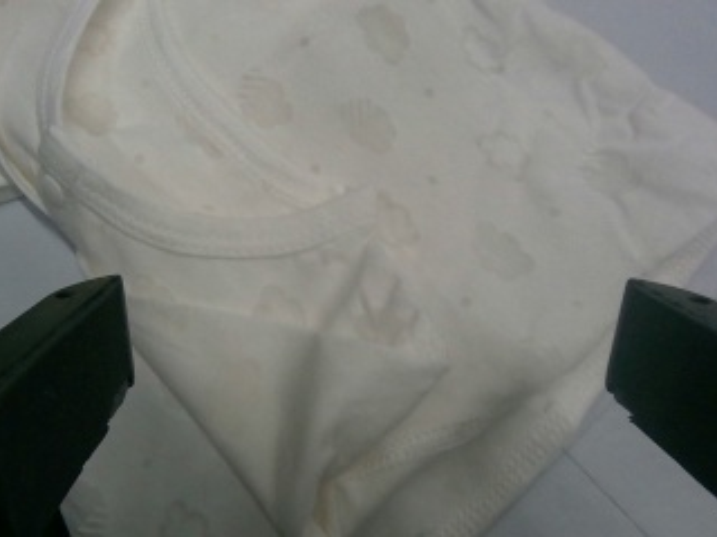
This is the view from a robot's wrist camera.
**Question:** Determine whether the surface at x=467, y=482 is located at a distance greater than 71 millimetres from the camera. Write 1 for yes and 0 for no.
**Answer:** 1

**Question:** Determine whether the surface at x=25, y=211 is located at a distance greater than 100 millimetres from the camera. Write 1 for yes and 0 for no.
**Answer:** 1

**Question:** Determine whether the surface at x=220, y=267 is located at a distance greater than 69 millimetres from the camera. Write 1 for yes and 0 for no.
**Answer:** 1

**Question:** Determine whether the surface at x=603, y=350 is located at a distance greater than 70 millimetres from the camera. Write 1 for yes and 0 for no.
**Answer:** 1

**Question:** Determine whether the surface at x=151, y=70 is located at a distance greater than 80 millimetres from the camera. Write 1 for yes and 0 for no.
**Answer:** 1

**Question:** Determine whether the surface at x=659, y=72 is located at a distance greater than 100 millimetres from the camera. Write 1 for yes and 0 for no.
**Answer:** 1

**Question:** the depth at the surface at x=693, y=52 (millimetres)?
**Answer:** Roughly 174 millimetres.

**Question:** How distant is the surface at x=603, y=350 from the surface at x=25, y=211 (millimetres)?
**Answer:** Roughly 187 millimetres.

